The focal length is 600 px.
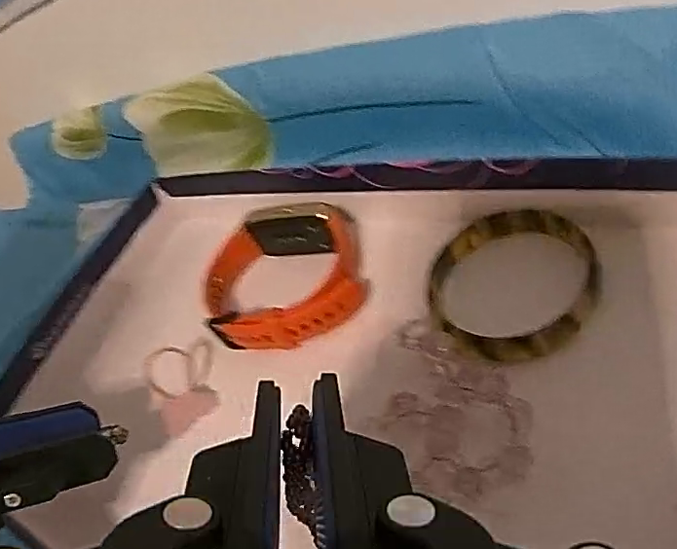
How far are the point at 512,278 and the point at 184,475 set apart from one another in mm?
136

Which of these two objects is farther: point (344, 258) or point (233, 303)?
point (233, 303)

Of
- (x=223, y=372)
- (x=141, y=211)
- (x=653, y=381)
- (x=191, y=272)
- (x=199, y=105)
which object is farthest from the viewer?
(x=199, y=105)

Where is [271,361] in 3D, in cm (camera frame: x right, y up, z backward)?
(-2.5, -3.3, -22.7)

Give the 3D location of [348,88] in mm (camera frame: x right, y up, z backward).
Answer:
(6, 95, -297)

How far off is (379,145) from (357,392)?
0.147 metres

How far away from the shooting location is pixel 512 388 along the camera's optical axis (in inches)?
6.85

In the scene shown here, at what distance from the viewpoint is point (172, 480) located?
20.4cm

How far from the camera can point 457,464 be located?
163 millimetres

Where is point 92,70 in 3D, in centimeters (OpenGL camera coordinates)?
(-18.6, 15.5, -40.8)

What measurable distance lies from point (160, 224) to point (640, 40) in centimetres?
25.4

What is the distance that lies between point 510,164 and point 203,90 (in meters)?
0.219

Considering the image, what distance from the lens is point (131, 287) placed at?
0.291 m

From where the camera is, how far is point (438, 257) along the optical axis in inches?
8.49

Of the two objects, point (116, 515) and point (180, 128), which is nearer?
point (116, 515)

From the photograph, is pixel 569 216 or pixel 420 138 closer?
pixel 569 216

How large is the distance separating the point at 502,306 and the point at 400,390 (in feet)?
0.145

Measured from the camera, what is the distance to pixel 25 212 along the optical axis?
0.453 meters

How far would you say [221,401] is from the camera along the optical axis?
0.222m

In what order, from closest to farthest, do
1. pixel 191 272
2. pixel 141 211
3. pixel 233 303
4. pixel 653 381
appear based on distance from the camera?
pixel 653 381
pixel 233 303
pixel 191 272
pixel 141 211

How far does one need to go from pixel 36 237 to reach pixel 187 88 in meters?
0.166

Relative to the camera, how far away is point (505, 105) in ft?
0.829

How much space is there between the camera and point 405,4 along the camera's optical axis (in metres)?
0.268
